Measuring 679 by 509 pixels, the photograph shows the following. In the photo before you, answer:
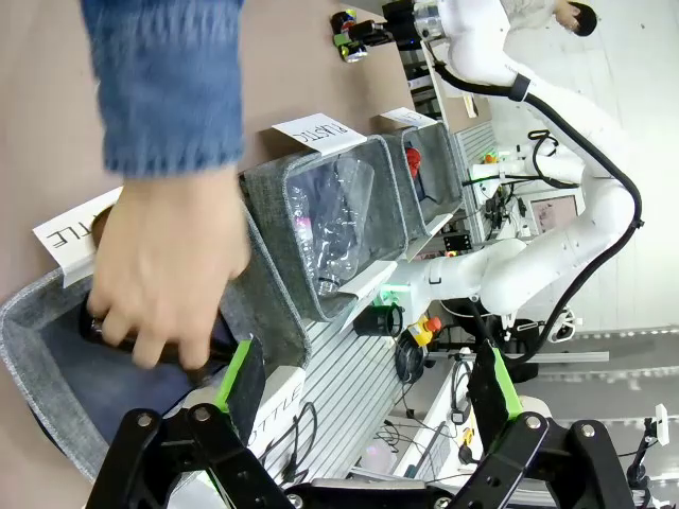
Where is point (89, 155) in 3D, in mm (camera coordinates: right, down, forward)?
(-286, -131, 344)

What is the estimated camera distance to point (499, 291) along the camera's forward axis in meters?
0.840

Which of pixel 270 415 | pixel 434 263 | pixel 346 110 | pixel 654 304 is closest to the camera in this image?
pixel 270 415

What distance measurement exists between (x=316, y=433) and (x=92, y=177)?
71.8 cm

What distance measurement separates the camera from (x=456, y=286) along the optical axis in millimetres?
970

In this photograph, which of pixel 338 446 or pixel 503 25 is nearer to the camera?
pixel 503 25

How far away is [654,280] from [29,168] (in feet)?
14.264

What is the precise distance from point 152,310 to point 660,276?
13.880 ft

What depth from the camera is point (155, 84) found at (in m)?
0.148

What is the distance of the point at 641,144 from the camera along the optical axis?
8.421ft

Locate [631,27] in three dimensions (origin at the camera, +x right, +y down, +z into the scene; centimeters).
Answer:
(246.1, -213.0, 211.8)

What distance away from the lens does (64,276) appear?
25.9 centimetres

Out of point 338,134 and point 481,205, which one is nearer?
point 338,134

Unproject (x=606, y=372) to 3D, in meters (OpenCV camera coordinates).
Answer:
(2.620, 1.006, 3.170)

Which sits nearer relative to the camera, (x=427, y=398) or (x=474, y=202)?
(x=427, y=398)

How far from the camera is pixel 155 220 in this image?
19.3 centimetres

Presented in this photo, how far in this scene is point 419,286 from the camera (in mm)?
1033

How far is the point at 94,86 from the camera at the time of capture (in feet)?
1.132

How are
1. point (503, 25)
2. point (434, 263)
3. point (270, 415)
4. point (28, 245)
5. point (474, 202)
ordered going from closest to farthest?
point (28, 245) → point (270, 415) → point (503, 25) → point (434, 263) → point (474, 202)

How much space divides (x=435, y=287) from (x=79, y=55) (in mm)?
935

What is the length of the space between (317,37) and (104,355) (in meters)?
0.732

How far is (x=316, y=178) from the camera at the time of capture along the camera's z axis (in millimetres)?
656

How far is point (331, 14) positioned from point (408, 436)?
46.33 inches
